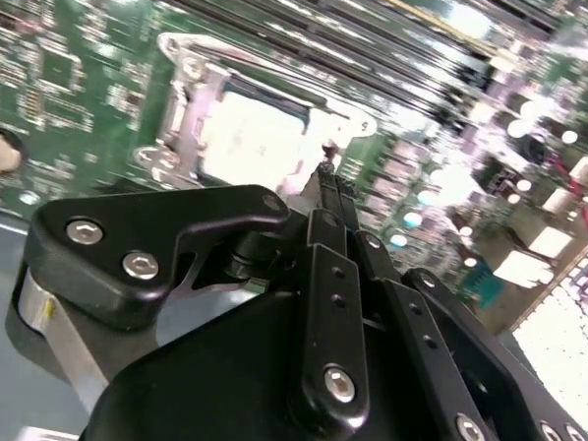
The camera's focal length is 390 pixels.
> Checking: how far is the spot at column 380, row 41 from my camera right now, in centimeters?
Approximately 16.6 cm.
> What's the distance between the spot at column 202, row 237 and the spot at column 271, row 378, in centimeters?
About 3.8 cm apart.
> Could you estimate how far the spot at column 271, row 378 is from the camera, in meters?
The depth is 0.067 m.
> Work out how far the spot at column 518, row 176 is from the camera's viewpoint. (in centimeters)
About 19.0 cm.
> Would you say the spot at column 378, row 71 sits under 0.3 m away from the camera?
Yes.
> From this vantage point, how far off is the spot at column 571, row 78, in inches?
Roughly 6.9 in from the viewpoint.
